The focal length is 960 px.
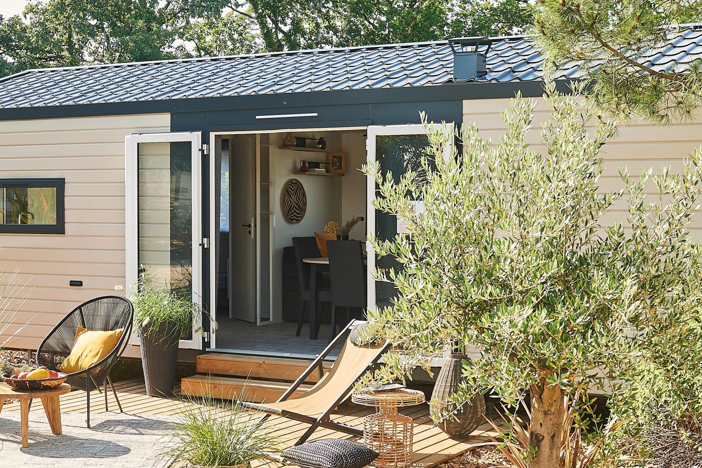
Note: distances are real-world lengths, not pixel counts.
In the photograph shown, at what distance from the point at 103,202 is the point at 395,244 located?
4979 millimetres

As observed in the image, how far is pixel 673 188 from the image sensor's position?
12.3ft

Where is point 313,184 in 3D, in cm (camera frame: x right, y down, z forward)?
(-43, -56, 1075)

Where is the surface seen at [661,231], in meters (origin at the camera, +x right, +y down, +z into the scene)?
(1.19, -0.01, 3.80)

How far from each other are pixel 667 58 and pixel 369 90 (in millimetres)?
2158

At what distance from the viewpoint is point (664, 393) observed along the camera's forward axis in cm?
386

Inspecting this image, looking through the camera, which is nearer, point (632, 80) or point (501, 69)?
point (632, 80)

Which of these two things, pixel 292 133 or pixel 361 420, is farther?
pixel 292 133

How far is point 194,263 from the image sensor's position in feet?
25.5

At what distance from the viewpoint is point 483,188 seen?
148 inches

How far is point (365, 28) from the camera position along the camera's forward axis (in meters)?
21.4

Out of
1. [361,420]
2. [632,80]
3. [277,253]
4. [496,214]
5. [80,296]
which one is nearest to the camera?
[496,214]

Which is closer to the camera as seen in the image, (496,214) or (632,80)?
(496,214)

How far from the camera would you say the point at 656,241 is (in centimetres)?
377

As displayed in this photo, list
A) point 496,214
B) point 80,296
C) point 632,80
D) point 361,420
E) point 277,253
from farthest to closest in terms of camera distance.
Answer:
point 277,253
point 80,296
point 361,420
point 632,80
point 496,214

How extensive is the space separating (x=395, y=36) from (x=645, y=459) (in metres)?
17.7

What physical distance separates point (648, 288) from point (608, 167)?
3095 mm

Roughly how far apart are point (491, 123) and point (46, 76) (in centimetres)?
598

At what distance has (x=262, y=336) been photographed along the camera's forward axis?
8.71 meters

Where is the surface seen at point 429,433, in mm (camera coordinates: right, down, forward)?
(495, 1277, 6214)

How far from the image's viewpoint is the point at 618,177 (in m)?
6.67

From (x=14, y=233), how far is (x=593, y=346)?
648 cm

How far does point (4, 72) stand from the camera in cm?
2281
